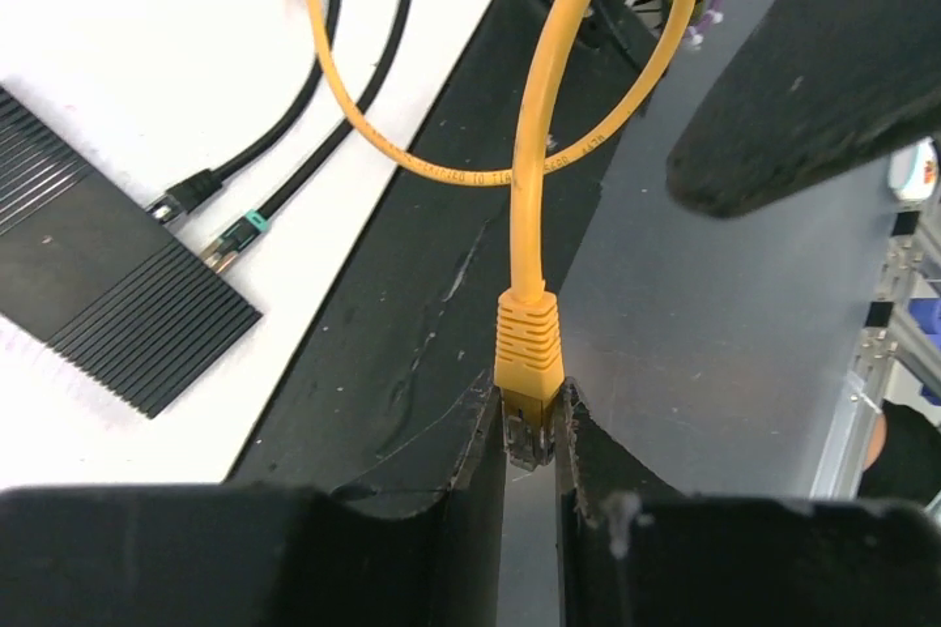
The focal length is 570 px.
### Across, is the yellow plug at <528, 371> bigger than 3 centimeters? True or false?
False

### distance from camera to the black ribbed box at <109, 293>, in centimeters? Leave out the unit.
24.0

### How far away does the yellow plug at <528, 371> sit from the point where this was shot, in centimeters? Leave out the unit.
11.7

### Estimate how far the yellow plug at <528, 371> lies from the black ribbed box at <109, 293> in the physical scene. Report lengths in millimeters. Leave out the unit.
223

